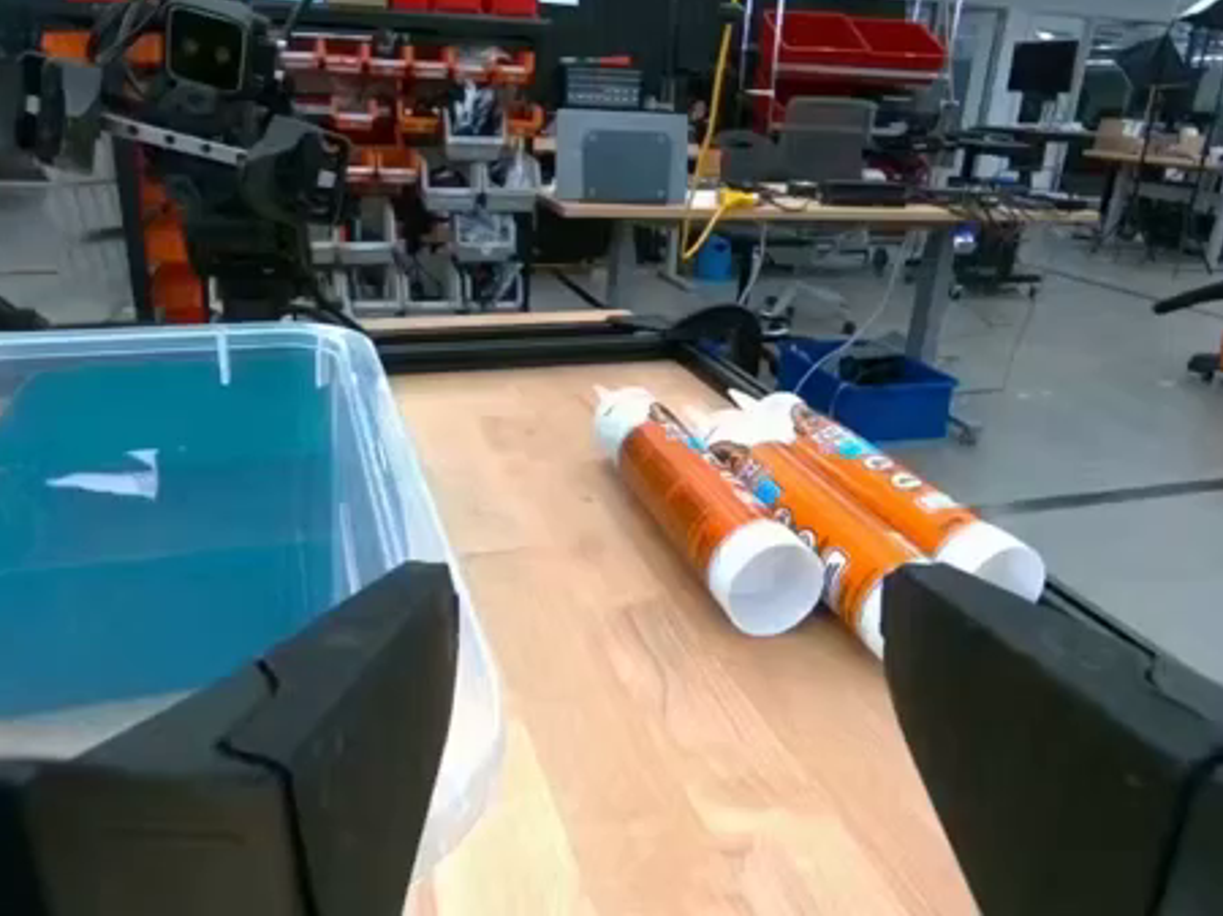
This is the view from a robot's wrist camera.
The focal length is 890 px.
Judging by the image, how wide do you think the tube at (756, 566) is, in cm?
Looks like 4.4 cm.
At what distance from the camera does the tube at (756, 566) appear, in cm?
Somewhere near 40.0 cm.
